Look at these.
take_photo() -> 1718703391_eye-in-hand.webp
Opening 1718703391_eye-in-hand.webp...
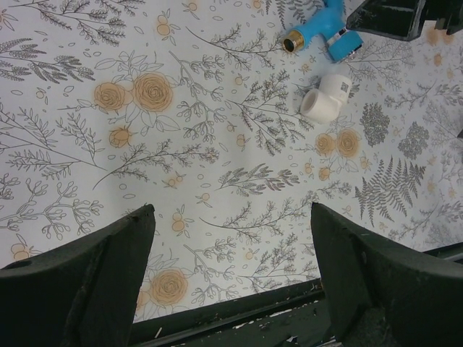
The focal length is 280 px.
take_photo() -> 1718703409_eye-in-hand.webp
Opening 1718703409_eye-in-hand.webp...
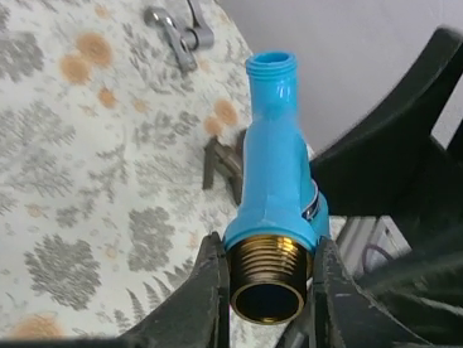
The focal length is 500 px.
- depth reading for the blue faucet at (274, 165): 15.8 cm
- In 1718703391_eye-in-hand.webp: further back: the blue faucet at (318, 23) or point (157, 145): the blue faucet at (318, 23)
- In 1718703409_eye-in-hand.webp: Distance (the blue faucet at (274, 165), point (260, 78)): 4.4 cm
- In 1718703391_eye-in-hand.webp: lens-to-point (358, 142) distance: 39.6 cm
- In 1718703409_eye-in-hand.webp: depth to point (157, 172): 51.2 cm
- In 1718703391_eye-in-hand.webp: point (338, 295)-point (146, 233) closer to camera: point (338, 295)
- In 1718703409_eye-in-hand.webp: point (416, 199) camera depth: 23.9 cm
